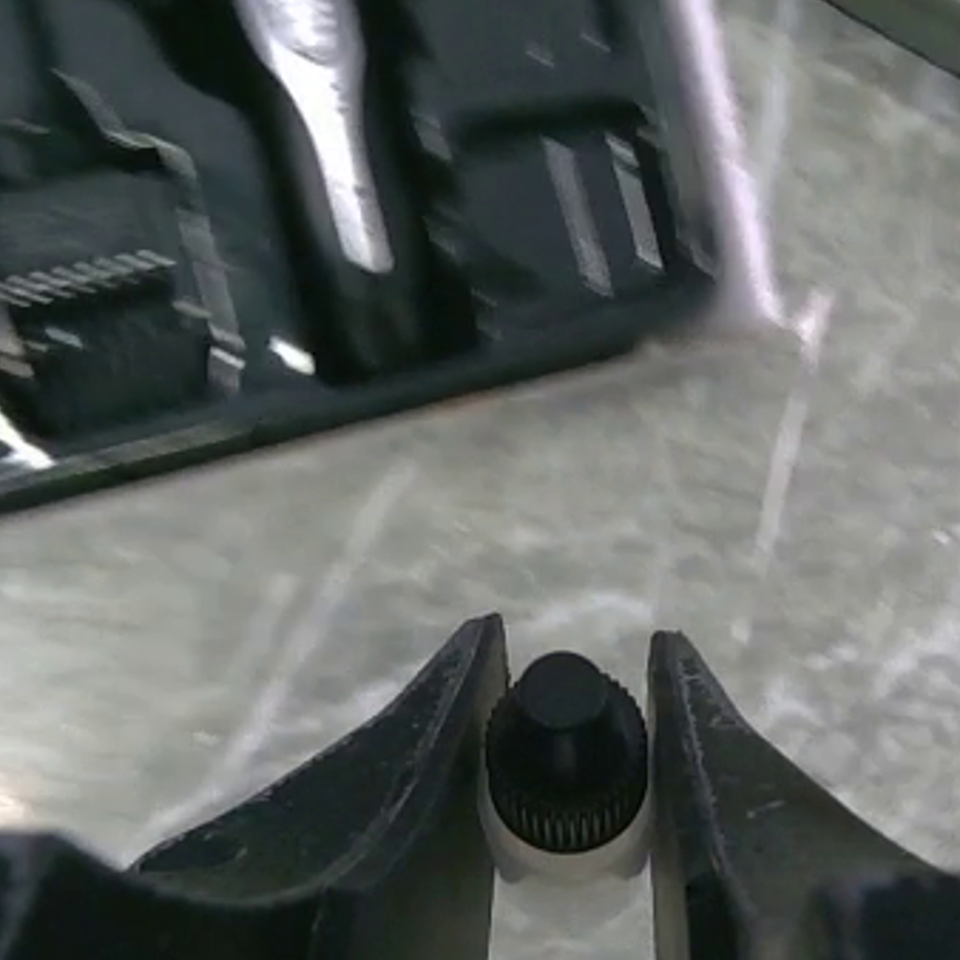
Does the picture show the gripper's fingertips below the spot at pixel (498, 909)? No.
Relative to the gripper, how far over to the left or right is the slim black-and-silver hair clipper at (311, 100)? 74 mm to the left or so.
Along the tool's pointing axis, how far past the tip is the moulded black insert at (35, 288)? Estimated 117 mm.
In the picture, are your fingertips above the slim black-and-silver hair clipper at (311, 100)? No.
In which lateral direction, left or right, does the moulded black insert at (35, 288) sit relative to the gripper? Left for the moulded black insert at (35, 288).
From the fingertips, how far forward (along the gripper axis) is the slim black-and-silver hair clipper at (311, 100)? Roughly 168 mm.
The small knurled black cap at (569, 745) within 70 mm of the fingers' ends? yes
